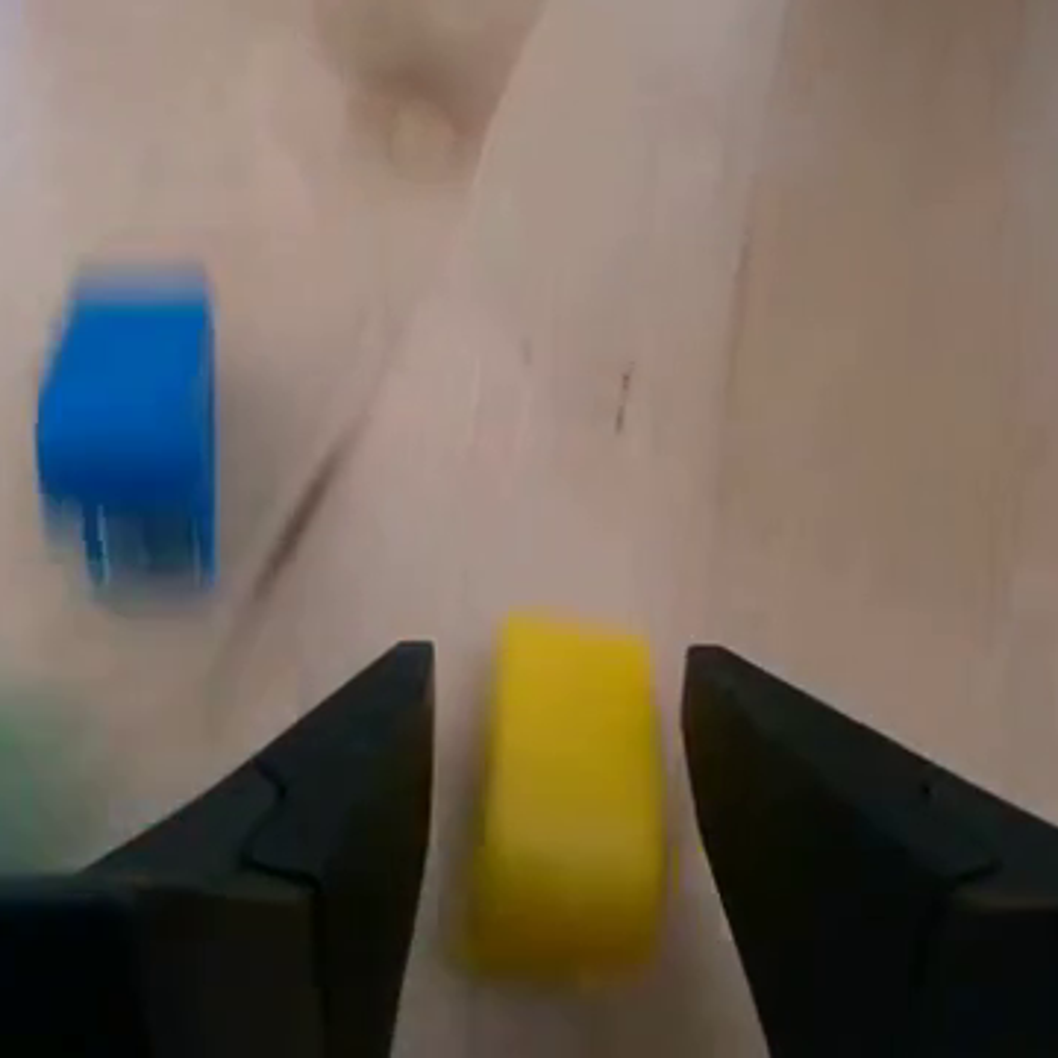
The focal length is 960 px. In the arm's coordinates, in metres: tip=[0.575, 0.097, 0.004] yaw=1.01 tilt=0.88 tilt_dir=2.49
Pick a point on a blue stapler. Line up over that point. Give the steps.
Blue stapler: pixel (127, 427)
Going straight down, the gripper lands at: (571, 692)
Error right in the image ≈ -0.052 m
Error up in the image ≈ 0.026 m
Image right, in the arm's axes = (cos(yaw), sin(yaw)) = (cos(1.01), sin(1.01)) = (0.532, 0.847)
Image up, in the arm's axes = (-sin(yaw), cos(yaw)) = (-0.847, 0.532)
Move = error right × image right + error up × image up = -0.052 × (0.532, 0.847) + 0.026 × (-0.847, 0.532) = (-0.050, -0.030) m
Goal = tip + move = (0.575, 0.097) + (-0.050, -0.030) = (0.525, 0.067) m
Length of the move = √((-0.050)² + (-0.030)²) = 0.058 m
Lined up before the move (within 0.02 m)? 0.058 ≥ 0.02, so no
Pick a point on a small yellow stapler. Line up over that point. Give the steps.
Small yellow stapler: pixel (568, 792)
Going straight down, the gripper lands at: (571, 692)
Error right in the image ≈ -0.002 m
Error up in the image ≈ -0.013 m
Image right, in the arm's axes = (cos(yaw), sin(yaw)) = (cos(1.01), sin(1.01)) = (0.532, 0.847)
Image up, in the arm's axes = (-sin(yaw), cos(yaw)) = (-0.847, 0.532)
Move = error right × image right + error up × image up = -0.002 × (0.532, 0.847) + (-0.013) × (-0.847, 0.532) = (0.010, -0.009) m
Goal = tip + move = (0.575, 0.097) + (0.010, -0.009) = (0.585, 0.088) m
Length of the move = √(0.010² + (-0.009)²) = 0.013 m
Lined up before the move (within 0.02 m)? 0.013 < 0.02, so yes
